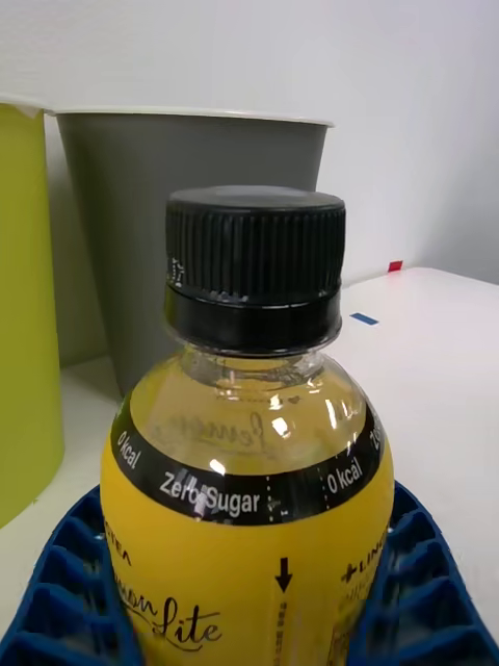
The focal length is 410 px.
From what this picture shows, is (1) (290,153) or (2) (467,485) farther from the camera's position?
(2) (467,485)

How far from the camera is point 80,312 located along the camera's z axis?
1.347ft

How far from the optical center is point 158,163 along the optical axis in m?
0.234

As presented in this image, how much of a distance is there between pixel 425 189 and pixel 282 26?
0.400 metres

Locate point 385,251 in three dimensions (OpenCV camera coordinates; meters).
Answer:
(0.242, -0.148, 0.719)

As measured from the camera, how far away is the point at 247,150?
23.6 cm

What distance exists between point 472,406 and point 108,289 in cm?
33.6

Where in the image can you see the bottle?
(251, 501)

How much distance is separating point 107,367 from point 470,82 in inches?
28.29

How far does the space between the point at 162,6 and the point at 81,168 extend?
0.208 meters

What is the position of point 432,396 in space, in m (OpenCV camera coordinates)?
(0.177, 0.059, 0.389)

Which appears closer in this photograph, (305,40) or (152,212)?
(152,212)

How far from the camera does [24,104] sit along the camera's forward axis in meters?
0.182

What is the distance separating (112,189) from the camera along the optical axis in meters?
0.254

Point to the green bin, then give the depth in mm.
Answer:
(26, 312), 219 mm

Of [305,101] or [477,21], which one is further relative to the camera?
[477,21]

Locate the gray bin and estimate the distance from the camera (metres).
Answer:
(130, 229), 0.262 metres

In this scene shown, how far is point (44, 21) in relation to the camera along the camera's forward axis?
1.015 ft

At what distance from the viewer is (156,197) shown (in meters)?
0.246

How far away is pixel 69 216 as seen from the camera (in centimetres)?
36.5
